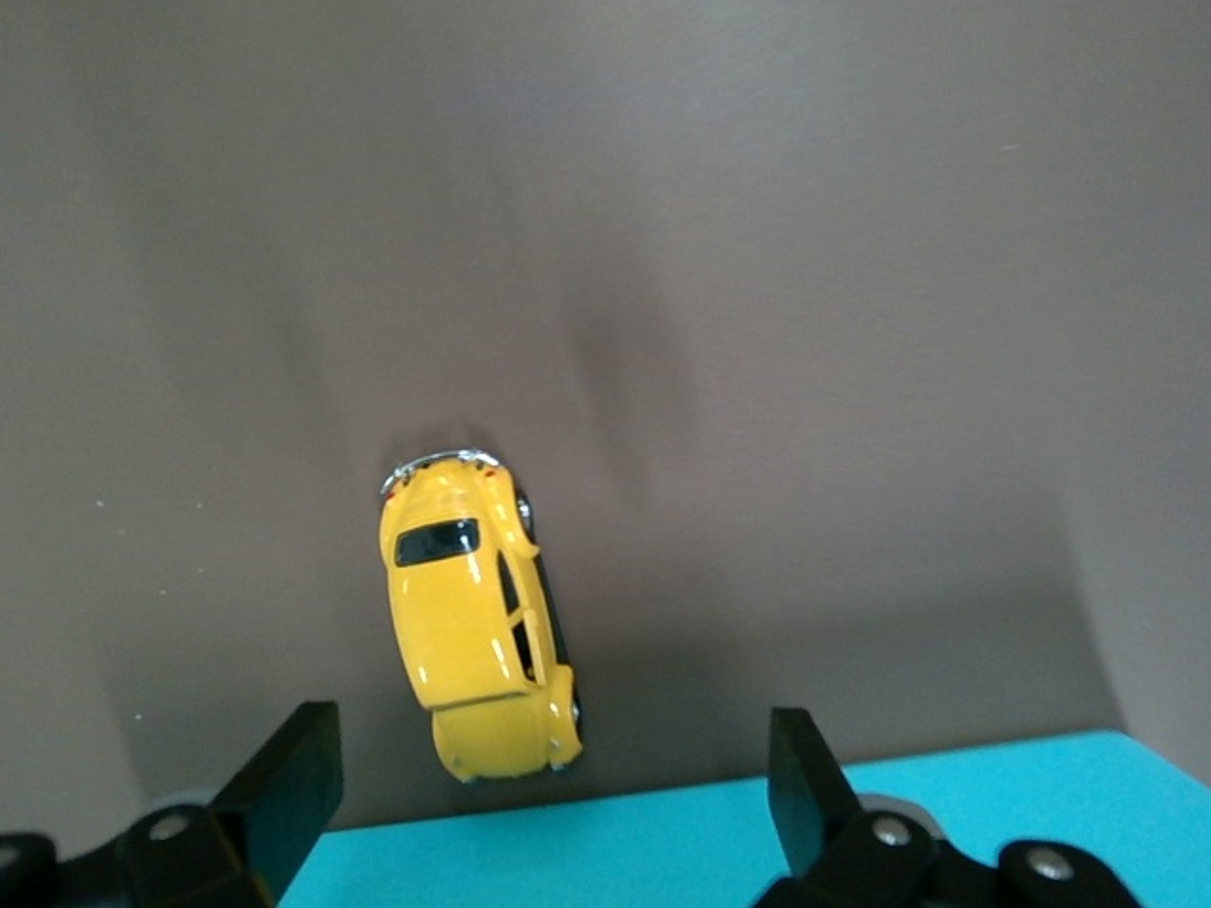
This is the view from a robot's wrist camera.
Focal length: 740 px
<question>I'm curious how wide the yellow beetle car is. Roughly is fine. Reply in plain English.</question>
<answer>2 inches</answer>
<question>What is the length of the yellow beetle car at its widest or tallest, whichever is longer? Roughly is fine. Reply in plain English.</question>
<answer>close to 4 inches</answer>
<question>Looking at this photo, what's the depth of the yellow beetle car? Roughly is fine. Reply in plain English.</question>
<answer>8 inches from the camera.</answer>
